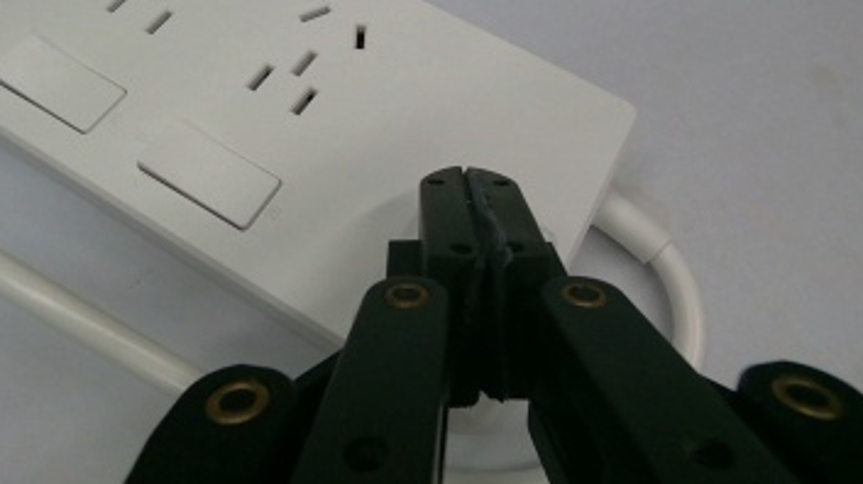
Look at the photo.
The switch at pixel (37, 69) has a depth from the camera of 5 inches.
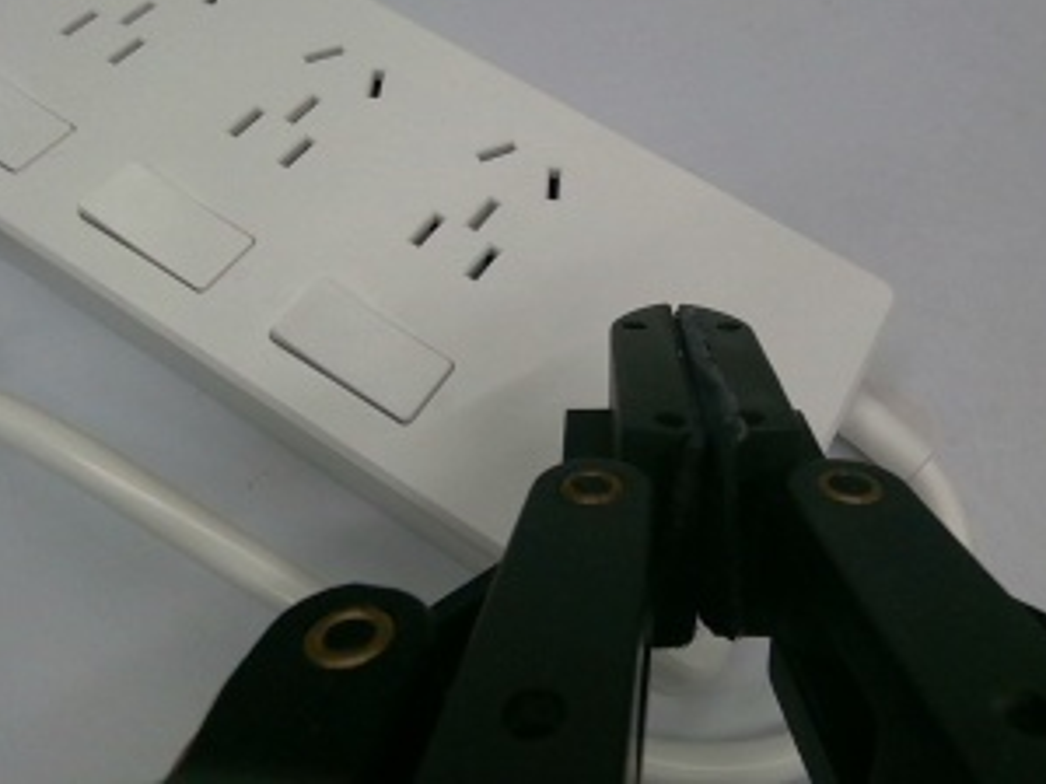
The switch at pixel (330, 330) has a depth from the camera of 5 inches.
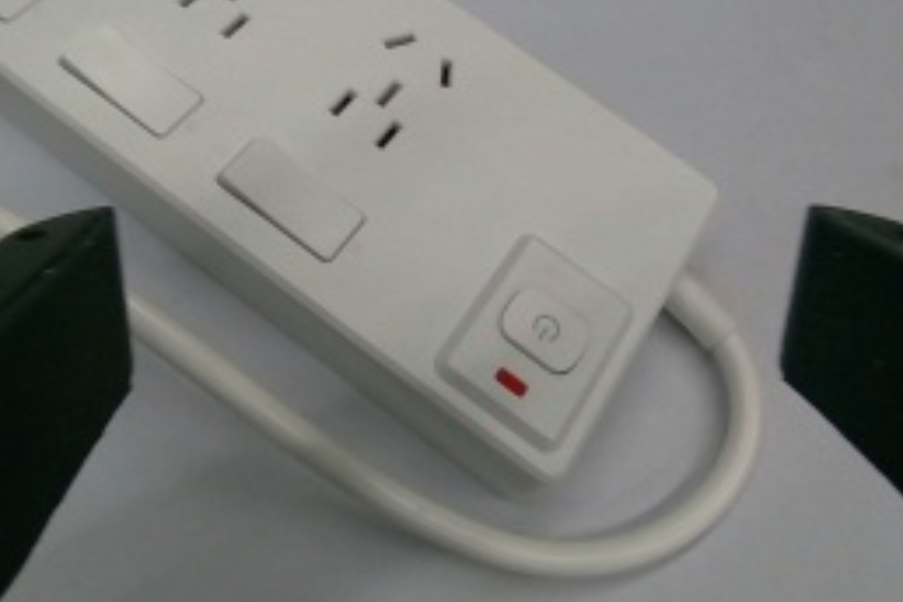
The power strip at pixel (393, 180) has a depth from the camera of 7 inches.
